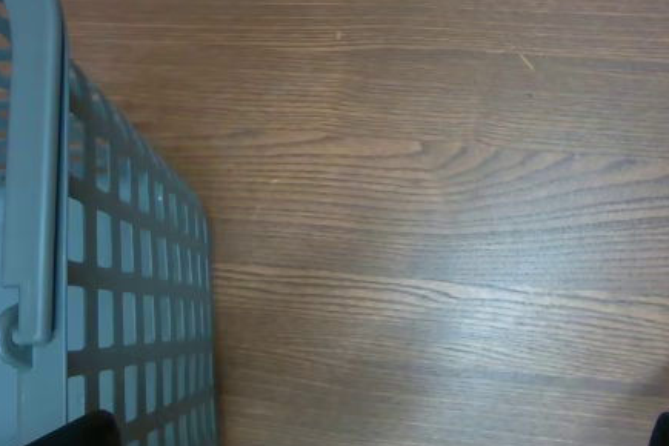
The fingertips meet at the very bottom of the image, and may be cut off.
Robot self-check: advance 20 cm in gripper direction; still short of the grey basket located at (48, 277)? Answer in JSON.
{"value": false}

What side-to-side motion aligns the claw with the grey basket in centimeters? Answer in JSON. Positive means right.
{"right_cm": -11.0}

